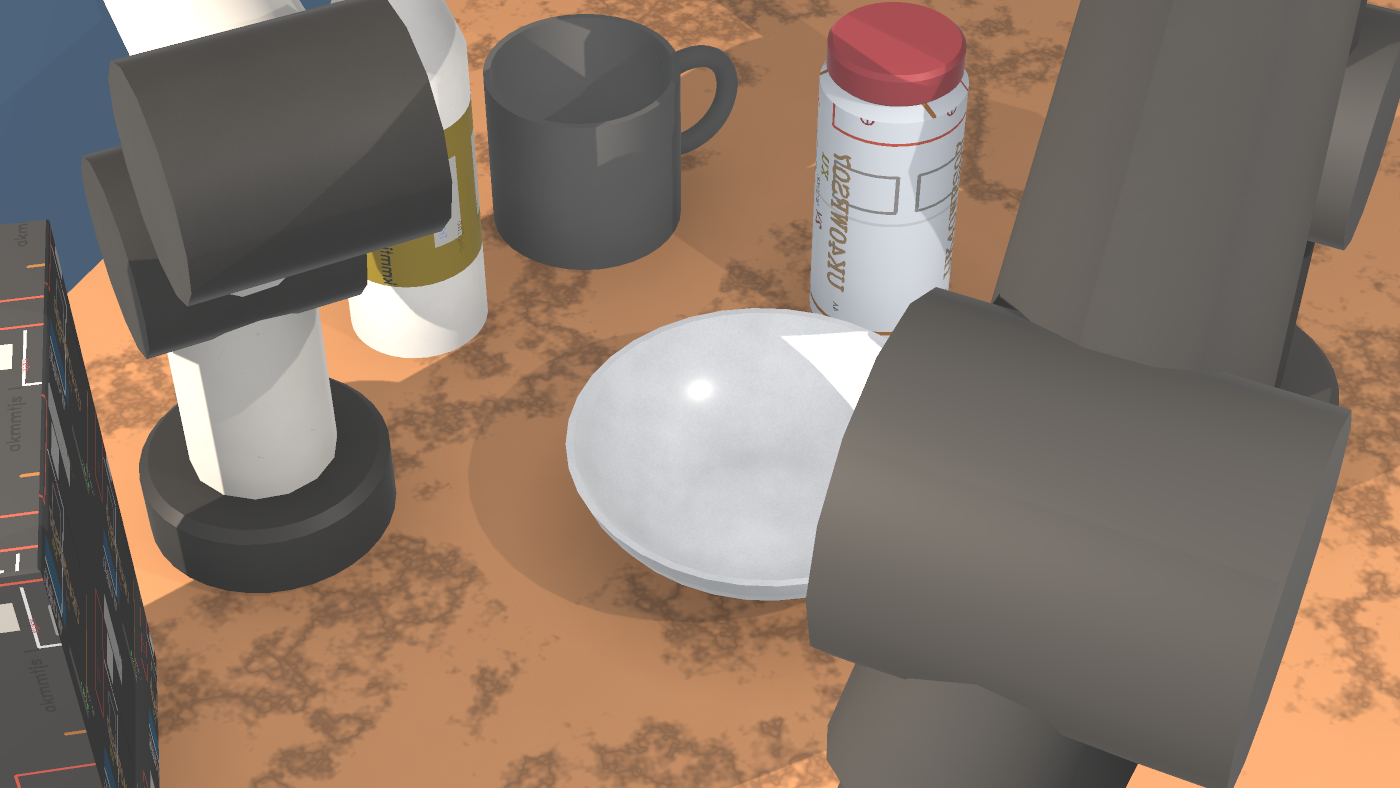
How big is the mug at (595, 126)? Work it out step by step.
Actual span ≈ 11.7 cm
Opposite edges: (551, 265), (629, 20)
Apparent span = √((629 − 551)² + (265 − 20)²) = 257 px
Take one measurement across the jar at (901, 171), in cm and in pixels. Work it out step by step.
Actual span ≈ 5.9 cm
Opposite edges: (816, 163), (959, 177)
Apparent span = √((959 − 816)² + (177 − 163)²) = 144 px
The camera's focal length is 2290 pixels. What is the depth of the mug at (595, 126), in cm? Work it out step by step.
Distance = focal length × actual span ÷ apparent span = 2290 × 11.7 ÷ 257 = 104.3 cm
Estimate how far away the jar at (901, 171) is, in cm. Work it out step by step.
Distance = focal length × actual span ÷ apparent span = 2290 × 5.9 ÷ 144 = 93.8 cm
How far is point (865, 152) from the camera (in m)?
0.917
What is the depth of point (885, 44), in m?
0.909
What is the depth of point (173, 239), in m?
0.662
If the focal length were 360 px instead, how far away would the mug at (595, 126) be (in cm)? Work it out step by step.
Distance = focal length × actual span ÷ apparent span = 360 × 11.7 ÷ 257 = 16.4 cm
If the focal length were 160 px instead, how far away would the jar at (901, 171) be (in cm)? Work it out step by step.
Distance = focal length × actual span ÷ apparent span = 160 × 5.9 ÷ 144 = 6.6 cm
